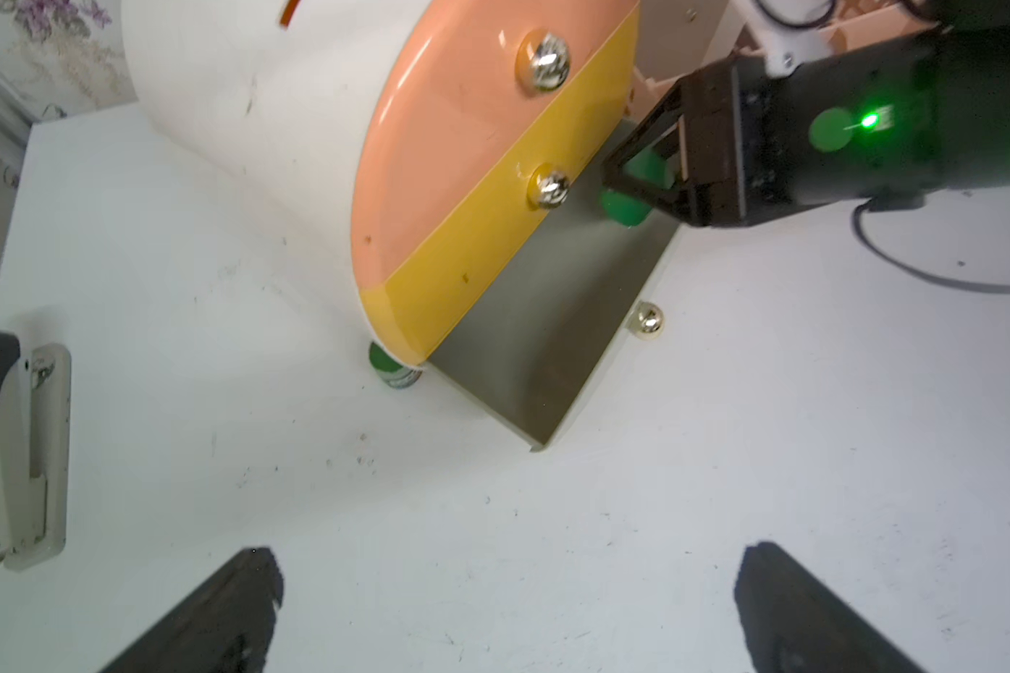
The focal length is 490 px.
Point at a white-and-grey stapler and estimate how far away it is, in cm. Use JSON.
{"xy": [11, 451], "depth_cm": 31.7}
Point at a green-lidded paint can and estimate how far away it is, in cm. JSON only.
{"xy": [625, 210], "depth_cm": 28.7}
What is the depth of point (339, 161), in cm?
17.2
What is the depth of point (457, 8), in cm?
16.2
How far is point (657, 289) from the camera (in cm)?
38.8
